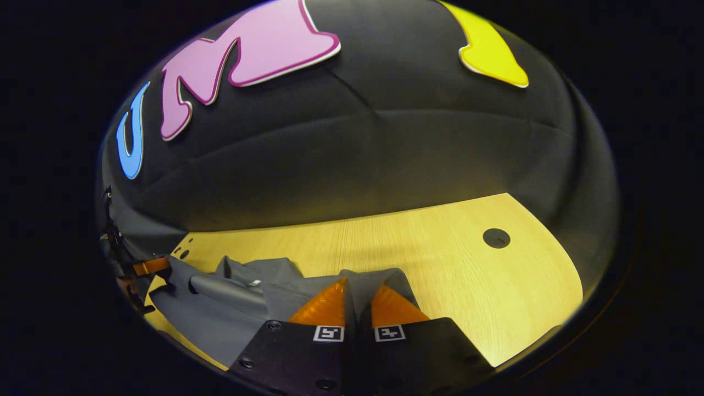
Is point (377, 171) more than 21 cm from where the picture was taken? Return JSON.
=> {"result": true}
